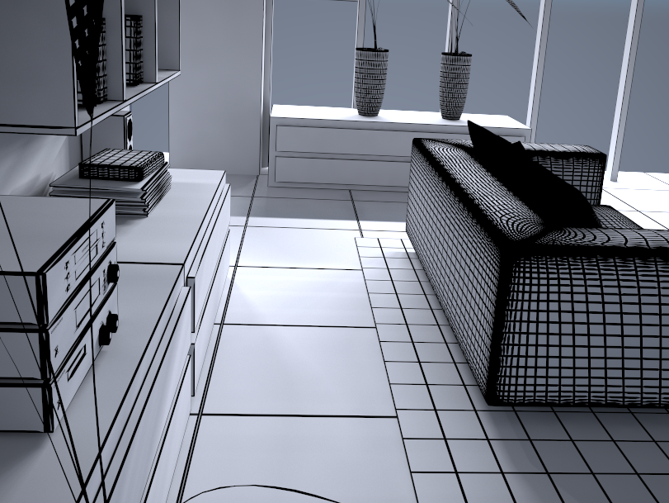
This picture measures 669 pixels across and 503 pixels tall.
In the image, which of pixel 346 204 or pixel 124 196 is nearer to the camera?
pixel 124 196

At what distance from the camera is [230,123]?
4798mm

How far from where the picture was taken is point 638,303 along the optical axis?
2.00 meters

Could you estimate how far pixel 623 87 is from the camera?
5129mm

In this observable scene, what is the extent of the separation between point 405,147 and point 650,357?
2.72 meters

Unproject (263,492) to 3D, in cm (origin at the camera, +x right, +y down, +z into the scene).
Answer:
(-17, 57, 180)

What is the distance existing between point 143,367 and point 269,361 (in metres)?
0.99

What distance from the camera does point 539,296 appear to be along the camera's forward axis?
1.98m

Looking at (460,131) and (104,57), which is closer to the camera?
(104,57)

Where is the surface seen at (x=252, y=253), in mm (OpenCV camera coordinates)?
(-380, 9, 3409)

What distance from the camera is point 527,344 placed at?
79.6 inches

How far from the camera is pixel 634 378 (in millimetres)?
2075

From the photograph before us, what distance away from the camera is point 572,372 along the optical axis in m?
2.06

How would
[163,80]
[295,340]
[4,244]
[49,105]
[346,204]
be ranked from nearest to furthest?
[4,244], [49,105], [295,340], [163,80], [346,204]

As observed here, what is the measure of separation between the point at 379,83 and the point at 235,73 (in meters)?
0.95

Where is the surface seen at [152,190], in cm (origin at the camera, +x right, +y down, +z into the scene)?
(-60, -20, 240)

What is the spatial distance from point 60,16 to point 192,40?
299 cm

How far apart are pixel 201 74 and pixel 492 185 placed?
8.85 feet

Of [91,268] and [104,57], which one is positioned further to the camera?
[104,57]

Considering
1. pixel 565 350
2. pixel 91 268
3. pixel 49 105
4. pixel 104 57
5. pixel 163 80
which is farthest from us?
pixel 163 80

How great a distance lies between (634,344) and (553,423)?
0.33m

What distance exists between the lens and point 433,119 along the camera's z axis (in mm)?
4755

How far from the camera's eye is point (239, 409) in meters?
2.14
